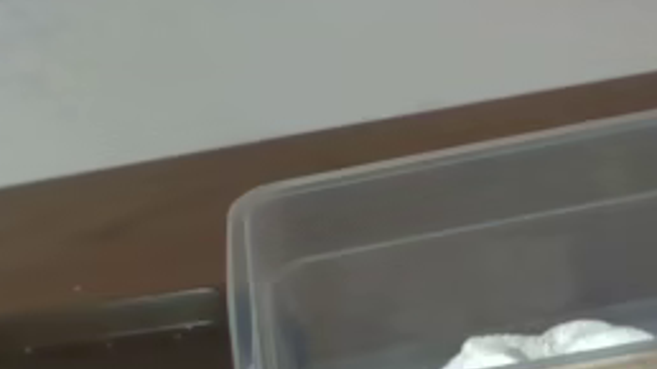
### Given pixel (1, 67) and pixel (317, 316), return the one closer to the camera. Format: JSON
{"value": "pixel (317, 316)"}

### For the log: distance between pixel (276, 82) and pixel (210, 209), in cm? No need to be exact. Format: JSON
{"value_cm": 13}

### Pixel (530, 97) is how far from the camera, in cm? No need to be exact. Format: JSON
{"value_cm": 60}

### pixel (352, 164) further than 20 centimeters from cam
Format: JSON
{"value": true}

### Now find how far pixel (530, 97) is from pixel (317, 316). (Unit: cm) No need to be exact. Format: JSON
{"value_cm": 32}

### Report the depth value at pixel (276, 82). (Unit: cm) No need to be exact. Format: JSON
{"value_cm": 61}

### What's the camera depth reading for pixel (520, 115), in cm? No need to be exact. Format: JSON
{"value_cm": 58}

### Distance of pixel (210, 209) from the lens, in cm? No need to be exact. Format: JSON
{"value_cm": 53}

